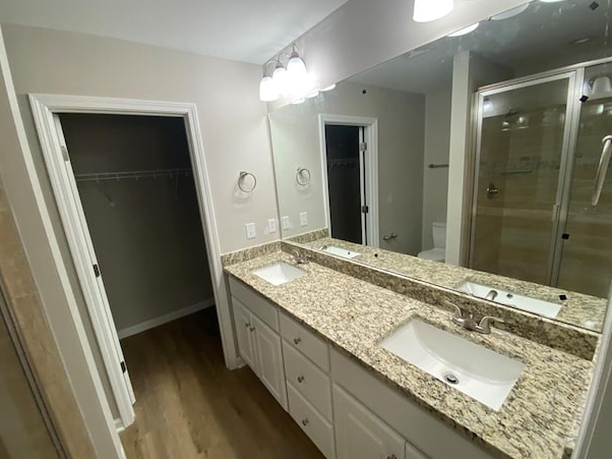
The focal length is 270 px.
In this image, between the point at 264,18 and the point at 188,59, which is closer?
the point at 264,18

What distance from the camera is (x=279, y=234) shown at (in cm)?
238

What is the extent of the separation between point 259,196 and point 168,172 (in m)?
1.38

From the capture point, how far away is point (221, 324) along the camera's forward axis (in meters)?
2.18

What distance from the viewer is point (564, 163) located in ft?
3.17

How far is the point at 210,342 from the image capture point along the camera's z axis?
2.63 m

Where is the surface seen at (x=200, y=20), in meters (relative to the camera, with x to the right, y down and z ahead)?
(-0.56, -1.10, 1.44)

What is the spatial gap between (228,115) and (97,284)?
1.43 meters

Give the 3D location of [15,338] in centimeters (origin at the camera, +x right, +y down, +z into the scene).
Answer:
(-56, 21, 52)

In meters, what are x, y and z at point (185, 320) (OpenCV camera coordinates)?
(-1.40, 1.06, 3.09)

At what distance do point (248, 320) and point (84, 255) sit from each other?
1.07m

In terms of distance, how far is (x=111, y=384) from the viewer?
1737 millimetres

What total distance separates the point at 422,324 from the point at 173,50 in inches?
84.6

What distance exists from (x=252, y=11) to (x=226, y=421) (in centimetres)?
245

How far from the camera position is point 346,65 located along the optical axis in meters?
1.52

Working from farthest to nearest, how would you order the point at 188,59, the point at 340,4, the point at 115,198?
the point at 115,198 → the point at 188,59 → the point at 340,4

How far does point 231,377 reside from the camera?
85.0 inches

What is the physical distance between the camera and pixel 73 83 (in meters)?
1.47

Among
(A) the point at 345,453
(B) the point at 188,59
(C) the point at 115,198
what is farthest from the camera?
(C) the point at 115,198

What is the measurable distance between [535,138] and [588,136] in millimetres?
163

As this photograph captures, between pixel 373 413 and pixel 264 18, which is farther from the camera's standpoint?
pixel 264 18

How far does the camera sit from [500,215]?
1.14 metres

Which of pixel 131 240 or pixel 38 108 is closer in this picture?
pixel 38 108
